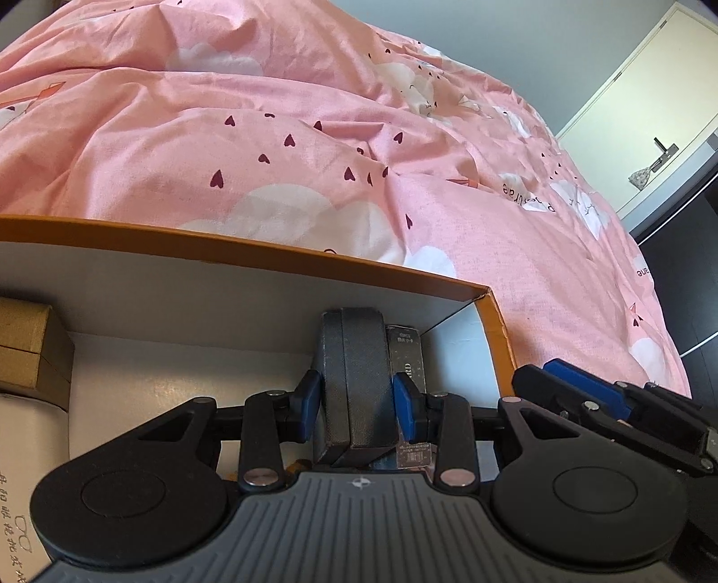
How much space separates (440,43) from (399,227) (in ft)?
5.986

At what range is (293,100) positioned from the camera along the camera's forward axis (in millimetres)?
340

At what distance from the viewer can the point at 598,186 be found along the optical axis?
169.7 centimetres

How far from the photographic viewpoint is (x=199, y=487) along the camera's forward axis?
0.175ft

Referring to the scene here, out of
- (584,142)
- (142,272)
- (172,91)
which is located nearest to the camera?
(142,272)

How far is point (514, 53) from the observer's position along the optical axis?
144.7 centimetres

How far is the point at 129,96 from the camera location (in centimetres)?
23.4

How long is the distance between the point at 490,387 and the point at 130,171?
0.275 metres

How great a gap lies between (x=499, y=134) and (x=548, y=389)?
29.89 inches

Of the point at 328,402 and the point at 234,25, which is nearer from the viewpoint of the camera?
the point at 328,402

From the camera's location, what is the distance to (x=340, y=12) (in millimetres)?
409

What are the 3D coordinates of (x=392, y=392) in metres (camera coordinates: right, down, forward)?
(0.014, 0.041, 0.143)

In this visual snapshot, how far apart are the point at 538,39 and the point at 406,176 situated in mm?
2048

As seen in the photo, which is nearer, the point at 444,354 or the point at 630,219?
the point at 444,354

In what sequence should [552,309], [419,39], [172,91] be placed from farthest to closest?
1. [419,39]
2. [172,91]
3. [552,309]

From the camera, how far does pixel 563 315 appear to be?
0.224 meters

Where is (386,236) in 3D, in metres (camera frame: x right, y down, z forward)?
(0.023, -0.057, 0.295)

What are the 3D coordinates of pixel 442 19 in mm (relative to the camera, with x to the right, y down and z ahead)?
(444, -1523, 1294)

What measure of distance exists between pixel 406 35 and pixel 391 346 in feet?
6.299

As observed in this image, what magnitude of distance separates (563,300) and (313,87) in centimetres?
35.8

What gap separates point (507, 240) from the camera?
0.251 meters

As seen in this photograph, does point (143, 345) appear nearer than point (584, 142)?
Yes

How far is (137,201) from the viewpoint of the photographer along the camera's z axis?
185 millimetres
